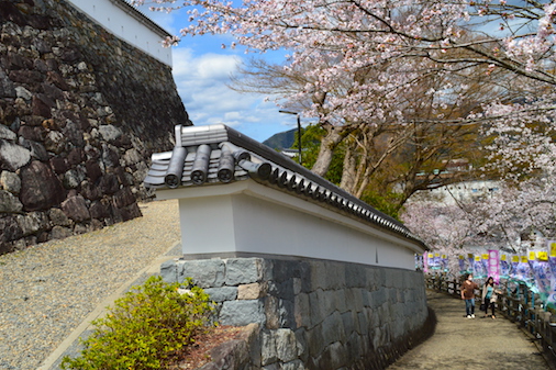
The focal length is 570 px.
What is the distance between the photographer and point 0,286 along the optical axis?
7369 mm

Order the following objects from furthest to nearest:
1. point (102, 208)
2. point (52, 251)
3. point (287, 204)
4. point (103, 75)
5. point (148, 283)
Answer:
1. point (103, 75)
2. point (102, 208)
3. point (52, 251)
4. point (287, 204)
5. point (148, 283)

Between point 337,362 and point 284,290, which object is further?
point 337,362

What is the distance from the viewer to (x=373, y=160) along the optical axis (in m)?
17.7

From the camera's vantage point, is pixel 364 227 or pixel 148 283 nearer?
pixel 148 283

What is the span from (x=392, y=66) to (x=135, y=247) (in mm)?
5598

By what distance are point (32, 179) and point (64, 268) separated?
103 inches

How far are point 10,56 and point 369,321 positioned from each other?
27.7 ft

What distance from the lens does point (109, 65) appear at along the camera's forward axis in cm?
1681

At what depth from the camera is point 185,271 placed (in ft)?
17.0

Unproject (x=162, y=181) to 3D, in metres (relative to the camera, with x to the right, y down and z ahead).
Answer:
(-1.01, -0.03, 4.93)

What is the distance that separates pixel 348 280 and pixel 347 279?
2.8 inches

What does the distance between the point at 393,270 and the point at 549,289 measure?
305 cm

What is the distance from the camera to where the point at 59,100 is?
12.0 meters

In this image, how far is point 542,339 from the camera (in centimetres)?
1102

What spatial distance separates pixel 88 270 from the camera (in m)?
8.20

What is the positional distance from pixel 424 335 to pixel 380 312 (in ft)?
18.4

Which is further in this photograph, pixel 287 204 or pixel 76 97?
pixel 76 97

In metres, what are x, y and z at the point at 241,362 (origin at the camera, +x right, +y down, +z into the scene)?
(-0.30, 1.45, 4.61)

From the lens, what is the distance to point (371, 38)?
7.13m

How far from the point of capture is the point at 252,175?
474 centimetres

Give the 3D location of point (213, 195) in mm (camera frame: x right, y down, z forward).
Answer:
(-587, 100, 5164)

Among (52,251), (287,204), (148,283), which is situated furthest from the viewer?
(52,251)
